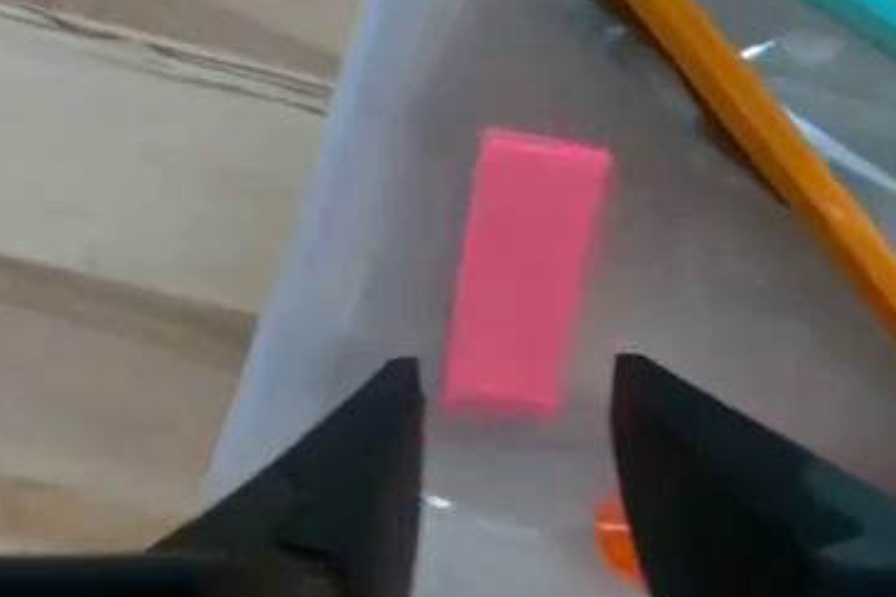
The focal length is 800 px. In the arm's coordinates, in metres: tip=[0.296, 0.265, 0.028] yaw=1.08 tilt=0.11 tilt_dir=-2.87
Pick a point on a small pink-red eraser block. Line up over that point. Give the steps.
Small pink-red eraser block: pixel (538, 197)
Spot straight below the gripper: (527, 335)
Error right in the image ≈ 0.001 m
Error up in the image ≈ 0.022 m
Image right, in the arm's axes = (cos(yaw), sin(yaw)) = (cos(1.08), sin(1.08)) = (0.471, 0.882)
Image up, in the arm's axes = (-sin(yaw), cos(yaw)) = (-0.882, 0.471)
Move = error right · image right + error up · image up = 0.001 · (0.471, 0.882) + 0.022 · (-0.882, 0.471) = (-0.019, 0.011) m
Target = tip + move = (0.296, 0.265) + (-0.019, 0.011) = (0.277, 0.276) m
Length of the move = √((-0.019)² + 0.011²) = 0.022 m
Already lined up (within 0.02 m)? 0.022 ≥ 0.02, so no
